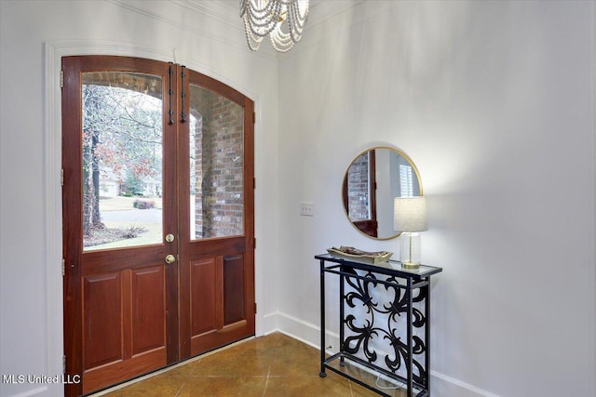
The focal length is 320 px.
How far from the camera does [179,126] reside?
2.65m

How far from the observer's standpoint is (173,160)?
2.62 metres

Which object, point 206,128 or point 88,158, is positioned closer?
point 88,158

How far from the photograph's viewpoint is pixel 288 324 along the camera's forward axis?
324 centimetres

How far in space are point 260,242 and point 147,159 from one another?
1.30 meters

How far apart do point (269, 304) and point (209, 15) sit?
2.77 m

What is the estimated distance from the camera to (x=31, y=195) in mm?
2010

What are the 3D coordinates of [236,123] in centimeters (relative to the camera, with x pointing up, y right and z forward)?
(72, -59, 306)

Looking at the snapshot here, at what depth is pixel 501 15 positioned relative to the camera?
189 centimetres

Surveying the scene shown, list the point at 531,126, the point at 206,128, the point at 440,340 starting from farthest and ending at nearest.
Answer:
the point at 206,128, the point at 440,340, the point at 531,126

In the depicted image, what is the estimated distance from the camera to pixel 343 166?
9.06 ft

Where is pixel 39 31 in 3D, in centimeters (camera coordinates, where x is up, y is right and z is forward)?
(106, -163, 204)

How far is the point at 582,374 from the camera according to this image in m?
1.66

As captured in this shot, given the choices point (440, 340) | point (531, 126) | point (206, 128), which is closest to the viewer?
point (531, 126)

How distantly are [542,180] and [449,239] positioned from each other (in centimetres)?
62

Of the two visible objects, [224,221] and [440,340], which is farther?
[224,221]

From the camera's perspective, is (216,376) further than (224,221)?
No

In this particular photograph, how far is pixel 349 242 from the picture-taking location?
2.70 m

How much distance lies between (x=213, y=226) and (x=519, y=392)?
8.03 feet

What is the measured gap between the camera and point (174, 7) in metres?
2.62

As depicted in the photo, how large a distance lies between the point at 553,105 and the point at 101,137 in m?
2.83

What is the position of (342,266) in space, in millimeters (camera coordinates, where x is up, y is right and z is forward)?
(-519, 338, 2463)

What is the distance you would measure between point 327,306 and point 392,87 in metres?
1.91
